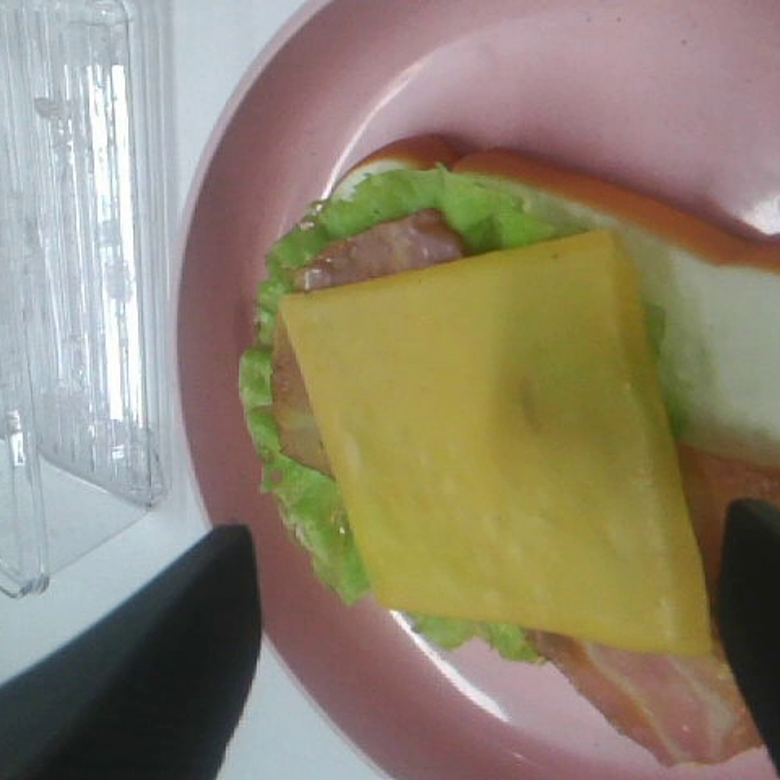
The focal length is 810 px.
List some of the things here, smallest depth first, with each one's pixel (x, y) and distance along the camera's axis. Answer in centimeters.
1. green lettuce leaf: [486, 216]; 16.0 cm
2. yellow cheese slice: [499, 446]; 16.2 cm
3. bacon slice: [683, 709]; 16.6 cm
4. bacon slice: [421, 239]; 16.8 cm
5. white bread slice: [421, 151]; 17.6 cm

